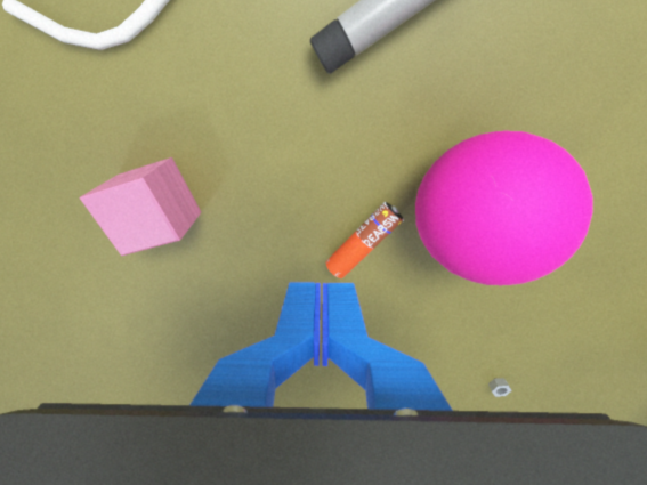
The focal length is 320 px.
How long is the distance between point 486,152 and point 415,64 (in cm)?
5.5

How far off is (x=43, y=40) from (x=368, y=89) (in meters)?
0.15

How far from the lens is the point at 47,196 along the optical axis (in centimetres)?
17.5

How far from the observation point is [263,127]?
156 mm

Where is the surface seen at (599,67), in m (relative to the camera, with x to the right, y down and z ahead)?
(0.124, -0.078, 0.143)

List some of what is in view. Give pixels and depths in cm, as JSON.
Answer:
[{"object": "nut", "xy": [499, 387], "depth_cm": 25.1}, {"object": "battery", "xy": [364, 240], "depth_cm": 17.4}, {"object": "cube", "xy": [144, 207], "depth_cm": 14.2}, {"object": "ball", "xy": [503, 208], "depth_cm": 11.2}]

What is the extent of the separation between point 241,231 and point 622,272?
0.23m

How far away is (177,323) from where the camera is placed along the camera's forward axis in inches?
8.90

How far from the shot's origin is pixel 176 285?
208mm

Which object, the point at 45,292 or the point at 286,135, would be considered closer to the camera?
the point at 286,135

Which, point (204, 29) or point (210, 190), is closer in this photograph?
point (204, 29)

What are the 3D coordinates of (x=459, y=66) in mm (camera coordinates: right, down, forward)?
(61, -79, 143)

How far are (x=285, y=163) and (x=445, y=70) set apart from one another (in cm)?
8.6

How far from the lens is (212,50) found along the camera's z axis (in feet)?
0.46

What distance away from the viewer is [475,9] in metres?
0.13

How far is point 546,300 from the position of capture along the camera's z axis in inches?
8.43

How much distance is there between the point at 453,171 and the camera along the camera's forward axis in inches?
4.91

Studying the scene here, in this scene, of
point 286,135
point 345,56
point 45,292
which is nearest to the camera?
point 345,56
